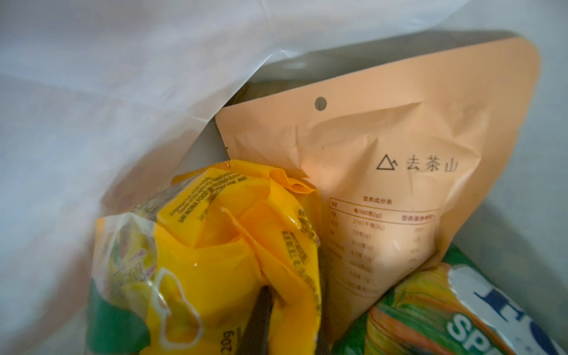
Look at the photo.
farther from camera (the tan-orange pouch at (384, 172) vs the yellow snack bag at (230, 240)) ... tan-orange pouch
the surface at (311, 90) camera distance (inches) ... 5
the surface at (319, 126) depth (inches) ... 5
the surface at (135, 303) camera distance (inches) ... 3
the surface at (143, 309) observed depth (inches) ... 3
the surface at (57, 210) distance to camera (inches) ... 3
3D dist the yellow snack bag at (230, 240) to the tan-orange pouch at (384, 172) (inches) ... 3
